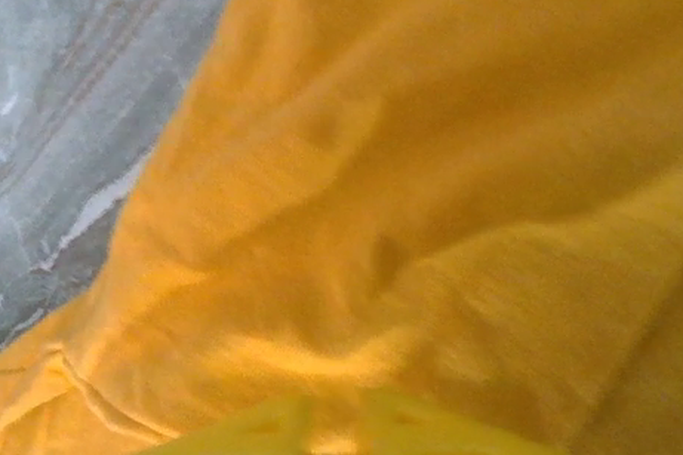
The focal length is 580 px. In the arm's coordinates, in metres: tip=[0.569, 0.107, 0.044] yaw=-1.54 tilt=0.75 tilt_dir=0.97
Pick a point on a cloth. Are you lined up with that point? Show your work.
Cloth: at (474, 166)
Spot straight below the gripper: (355, 409)
Offset right in the image ~ 0.019 m
Offset up in the image ~ 0.040 m
Image right, in the arm's axes = (cos(yaw), sin(yaw)) = (cos(-1.54), sin(-1.54)) = (0.031, -1.000)
Image up, in the arm's axes = (-sin(yaw), cos(yaw)) = (1.000, 0.031)
Move = offset right * image right + offset up * image up = 0.019 * (0.031, -1.000) + 0.040 * (1.000, 0.031) = (0.041, -0.018) m
New position = tip + move = (0.569, 0.107) + (0.041, -0.018) = (0.610, 0.089) m
Distance to move = sqrt(0.041**2 + (-0.018)**2) = 0.045 m
Lined up (within 0.02 m)? 0.045 >= 0.02, so no
